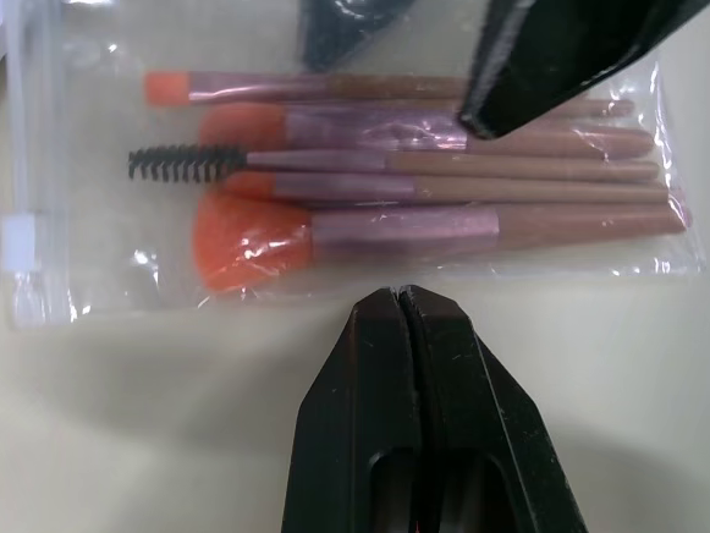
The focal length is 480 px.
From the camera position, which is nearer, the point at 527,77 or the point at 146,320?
the point at 527,77

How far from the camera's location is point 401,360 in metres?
0.067

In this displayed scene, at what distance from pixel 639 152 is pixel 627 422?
0.062m

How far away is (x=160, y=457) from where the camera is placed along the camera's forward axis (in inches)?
3.69

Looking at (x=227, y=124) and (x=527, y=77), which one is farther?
(x=227, y=124)

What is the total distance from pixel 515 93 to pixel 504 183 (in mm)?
38

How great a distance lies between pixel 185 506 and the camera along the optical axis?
0.300 feet

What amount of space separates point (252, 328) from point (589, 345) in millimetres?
72

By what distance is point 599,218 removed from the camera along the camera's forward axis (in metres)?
0.104

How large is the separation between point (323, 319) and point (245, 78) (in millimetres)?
54

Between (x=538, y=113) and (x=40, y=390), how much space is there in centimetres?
10.5

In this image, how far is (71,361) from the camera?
3.81 inches

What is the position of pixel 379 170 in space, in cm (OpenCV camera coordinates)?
(0.5, -2.0, 9.9)

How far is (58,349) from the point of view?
0.097 meters

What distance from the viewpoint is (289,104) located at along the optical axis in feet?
0.333

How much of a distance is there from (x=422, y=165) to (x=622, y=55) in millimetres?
45

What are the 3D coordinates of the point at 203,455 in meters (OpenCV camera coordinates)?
(-0.030, 0.037, 0.094)

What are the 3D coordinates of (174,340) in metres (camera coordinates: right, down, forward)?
(-0.037, 0.015, 0.098)

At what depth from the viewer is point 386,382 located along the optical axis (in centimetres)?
6.4

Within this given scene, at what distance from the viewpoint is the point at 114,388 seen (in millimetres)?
96
